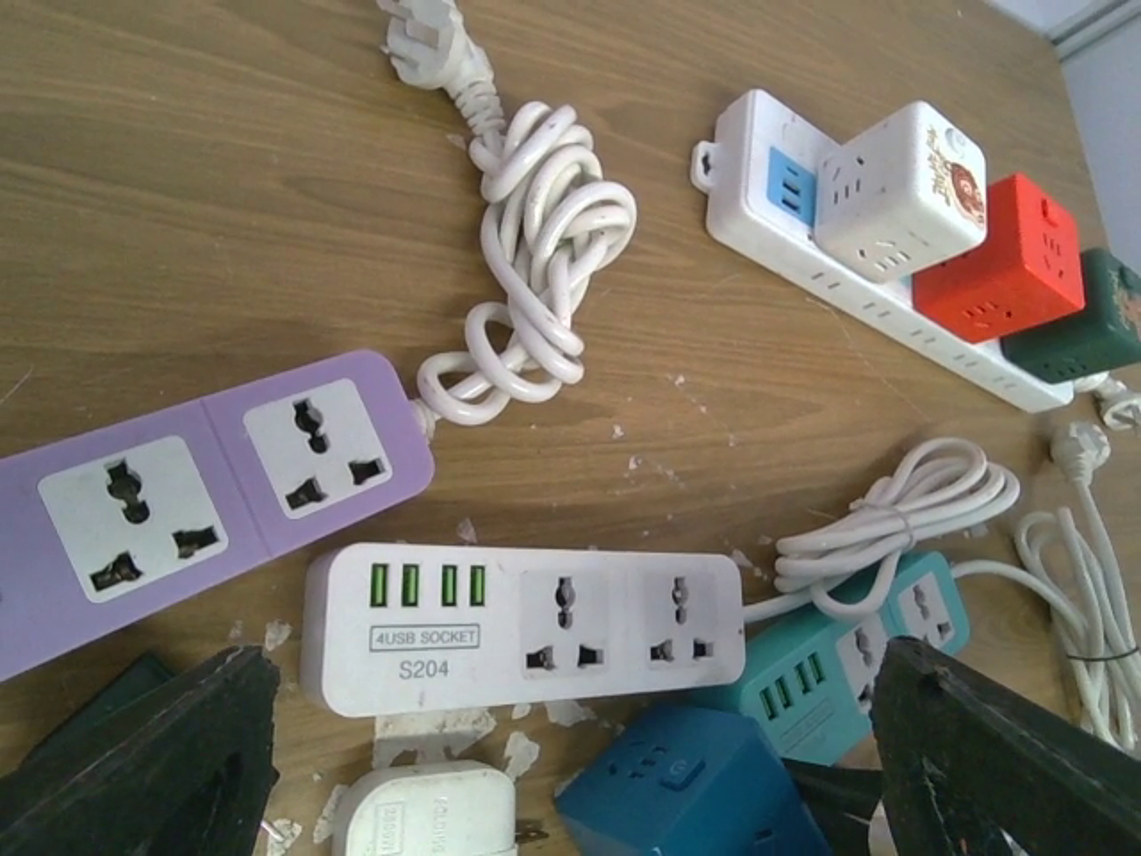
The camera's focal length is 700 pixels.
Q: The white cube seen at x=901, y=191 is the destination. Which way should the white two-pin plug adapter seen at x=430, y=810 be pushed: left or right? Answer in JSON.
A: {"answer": "right"}
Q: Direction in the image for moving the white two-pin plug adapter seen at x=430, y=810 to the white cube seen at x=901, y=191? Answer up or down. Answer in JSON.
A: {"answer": "up"}
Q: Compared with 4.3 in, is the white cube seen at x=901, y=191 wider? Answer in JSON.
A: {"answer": false}
